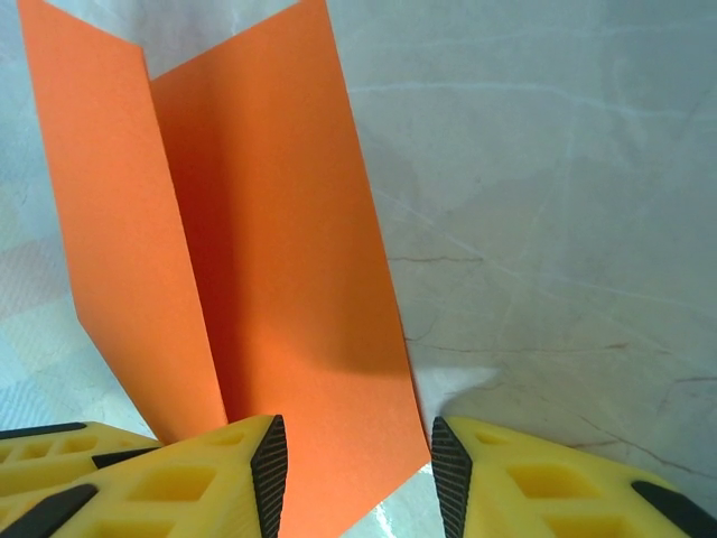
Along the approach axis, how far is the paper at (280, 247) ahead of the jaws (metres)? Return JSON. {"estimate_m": 0.020}
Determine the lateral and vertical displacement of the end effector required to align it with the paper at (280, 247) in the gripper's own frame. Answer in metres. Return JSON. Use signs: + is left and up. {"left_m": 0.017, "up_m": 0.035}
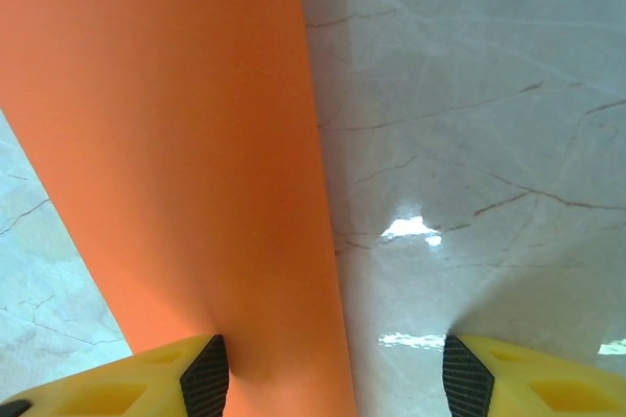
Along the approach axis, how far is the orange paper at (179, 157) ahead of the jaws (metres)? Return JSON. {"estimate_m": 0.012}
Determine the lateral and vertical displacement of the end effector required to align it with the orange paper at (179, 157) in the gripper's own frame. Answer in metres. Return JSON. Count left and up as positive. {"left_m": 0.033, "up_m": 0.043}
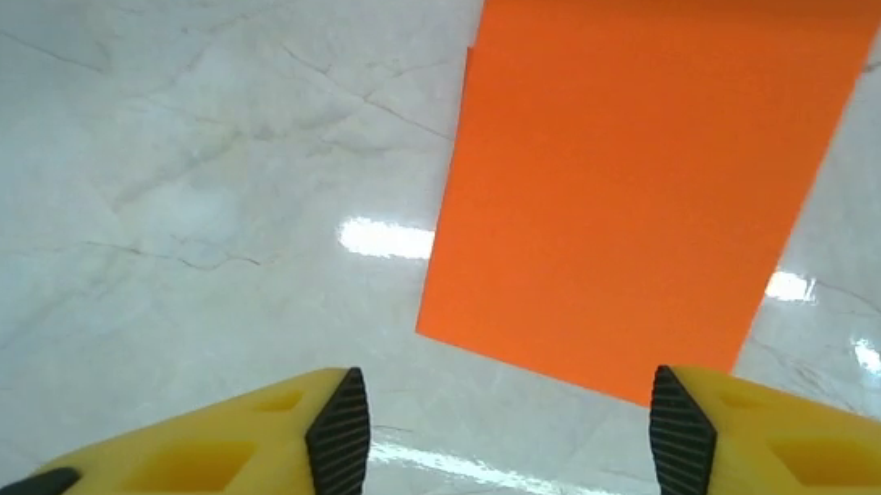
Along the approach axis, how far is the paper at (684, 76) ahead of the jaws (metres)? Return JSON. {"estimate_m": 0.094}
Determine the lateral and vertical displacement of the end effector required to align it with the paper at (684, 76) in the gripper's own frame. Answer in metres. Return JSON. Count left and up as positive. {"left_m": -0.048, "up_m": 0.017}
